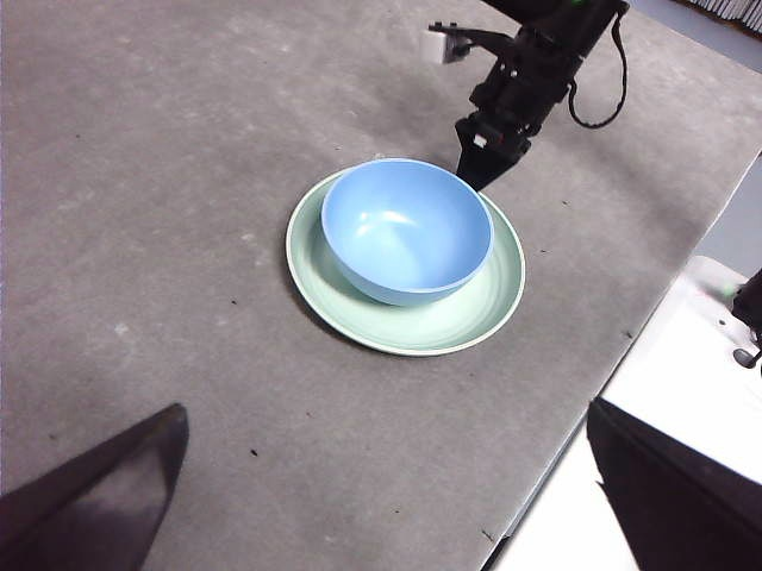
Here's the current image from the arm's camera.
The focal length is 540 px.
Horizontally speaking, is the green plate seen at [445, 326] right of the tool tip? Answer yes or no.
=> yes
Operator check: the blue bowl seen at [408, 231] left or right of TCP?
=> right
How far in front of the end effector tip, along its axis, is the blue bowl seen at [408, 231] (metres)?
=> 0.365 metres
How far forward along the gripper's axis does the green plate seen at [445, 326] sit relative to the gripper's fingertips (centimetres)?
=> 29.0 centimetres
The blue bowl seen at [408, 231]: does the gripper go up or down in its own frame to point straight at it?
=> down
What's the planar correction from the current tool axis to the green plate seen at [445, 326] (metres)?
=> right 0.044 metres / down 0.111 metres
